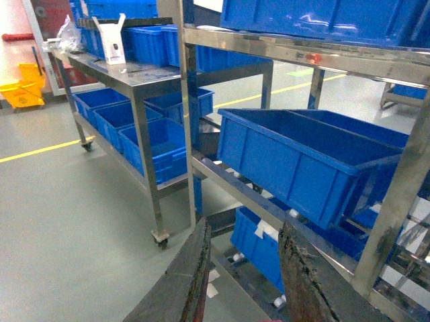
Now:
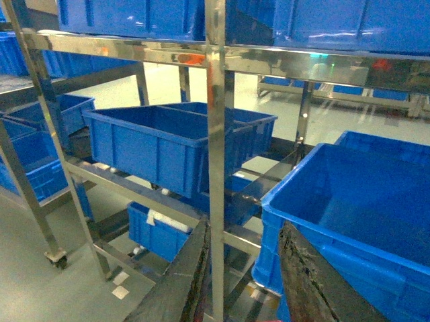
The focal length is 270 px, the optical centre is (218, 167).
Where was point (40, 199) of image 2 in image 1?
[158, 183]
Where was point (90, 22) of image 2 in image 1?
[255, 19]
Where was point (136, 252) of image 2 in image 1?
[235, 259]
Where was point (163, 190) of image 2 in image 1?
[291, 211]
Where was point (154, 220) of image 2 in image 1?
[264, 233]
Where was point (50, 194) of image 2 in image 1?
[166, 179]
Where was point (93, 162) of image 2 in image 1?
[217, 161]
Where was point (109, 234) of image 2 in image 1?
[212, 231]
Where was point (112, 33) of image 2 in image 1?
[279, 32]
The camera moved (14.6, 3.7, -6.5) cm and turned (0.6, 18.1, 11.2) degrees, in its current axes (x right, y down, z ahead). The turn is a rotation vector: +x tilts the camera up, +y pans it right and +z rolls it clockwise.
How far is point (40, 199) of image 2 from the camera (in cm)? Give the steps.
In image 1: (158, 183)
Lens distortion: small
Corrected for the turn = (158, 183) rotated by (-0.6, -18.1, -11.2) degrees = (64, 210)
Parallax in x = 64 - 40 = 24 px
Pixels from centre = 64 - 218 = -154 px
Depth = (focal length · move right - pixels from centre · move ahead) / parallax = (270 · 14.6 - (-154) · (-6.5)) / 24 = (3942 - 1001) / 24 = 2941 / 24 = 122.5 cm
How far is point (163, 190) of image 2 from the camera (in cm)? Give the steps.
In image 1: (291, 211)
Lens distortion: small
Corrected for the turn = (291, 211) rotated by (-0.6, -18.1, -11.2) degrees = (212, 206)
Parallax in x = 212 - 163 = 49 px
Pixels from centre = 212 - 218 = -6 px
Depth = (focal length · move right - pixels from centre · move ahead) / parallax = (270 · 14.6 - (-6) · (-6.5)) / 49 = (3942 - 39) / 49 = 3903 / 49 = 79.7 cm
